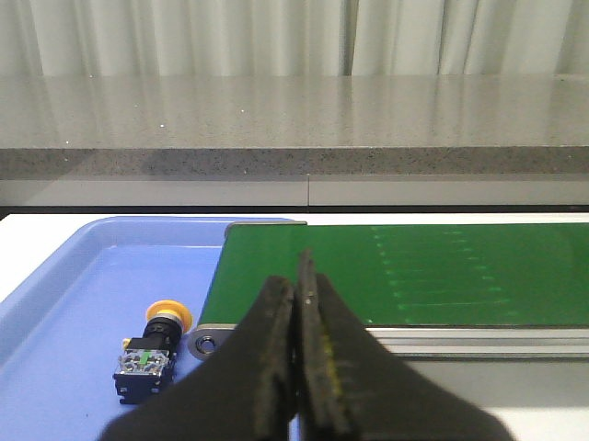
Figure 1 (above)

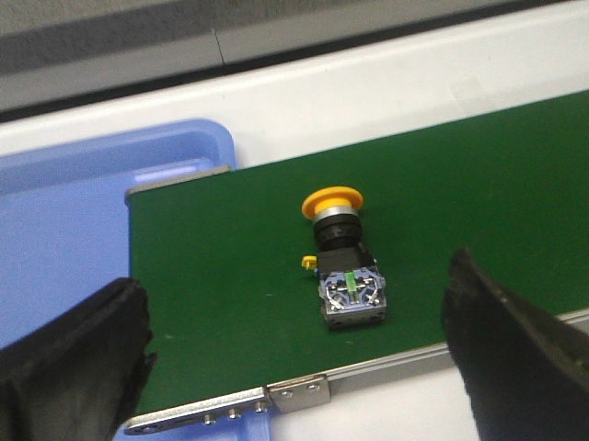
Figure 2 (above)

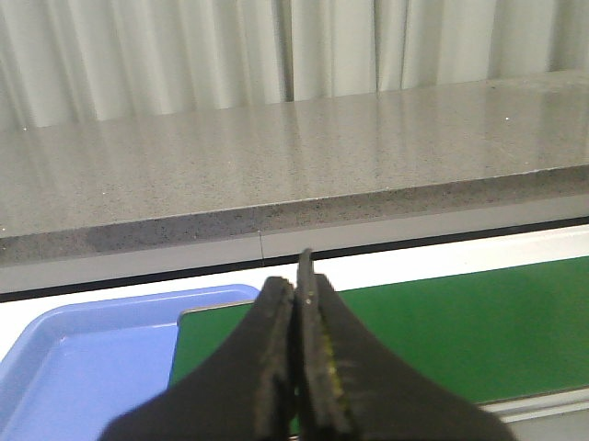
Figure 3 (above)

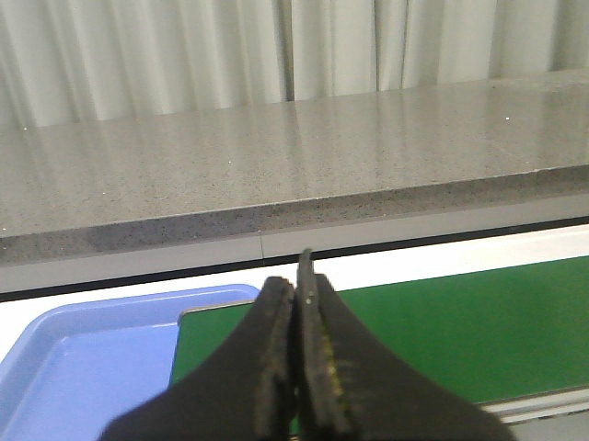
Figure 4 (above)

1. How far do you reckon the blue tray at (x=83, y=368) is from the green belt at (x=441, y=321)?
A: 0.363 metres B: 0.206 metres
A
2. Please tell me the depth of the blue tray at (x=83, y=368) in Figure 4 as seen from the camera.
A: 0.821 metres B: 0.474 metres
B
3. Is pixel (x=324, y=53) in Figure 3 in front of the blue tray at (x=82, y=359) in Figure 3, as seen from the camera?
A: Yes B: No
B
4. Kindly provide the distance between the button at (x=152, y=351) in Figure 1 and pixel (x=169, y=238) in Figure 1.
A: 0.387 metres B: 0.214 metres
B
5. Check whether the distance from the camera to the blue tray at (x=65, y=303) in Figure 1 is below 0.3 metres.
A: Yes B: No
B
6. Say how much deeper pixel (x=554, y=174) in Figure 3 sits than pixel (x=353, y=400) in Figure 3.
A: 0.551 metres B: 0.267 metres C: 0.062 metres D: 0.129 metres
A
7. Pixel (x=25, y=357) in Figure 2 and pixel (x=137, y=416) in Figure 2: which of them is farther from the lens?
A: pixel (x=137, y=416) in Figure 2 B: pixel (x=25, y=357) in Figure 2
A
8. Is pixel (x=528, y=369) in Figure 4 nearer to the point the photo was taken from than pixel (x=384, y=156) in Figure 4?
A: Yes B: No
A
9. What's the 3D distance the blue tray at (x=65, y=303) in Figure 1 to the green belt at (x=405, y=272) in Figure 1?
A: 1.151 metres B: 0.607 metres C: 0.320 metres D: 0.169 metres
C
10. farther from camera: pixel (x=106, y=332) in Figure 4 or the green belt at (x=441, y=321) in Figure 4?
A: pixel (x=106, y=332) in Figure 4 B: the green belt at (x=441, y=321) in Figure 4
A
